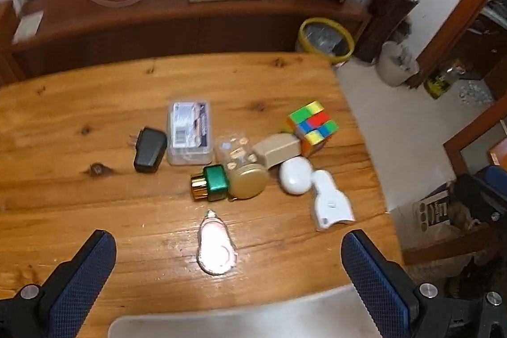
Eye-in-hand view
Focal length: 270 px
Which side of the image, left or right, is farther from the black adapter?
[A] right
[B] left
=> [A] right
If this image were projected onto a thin translucent screen, which side of the black adapter would the colour cube at pixel (x=310, y=123) seem to be on, left or right, to someone standing beside the projector?
[A] right
[B] left
=> [A] right
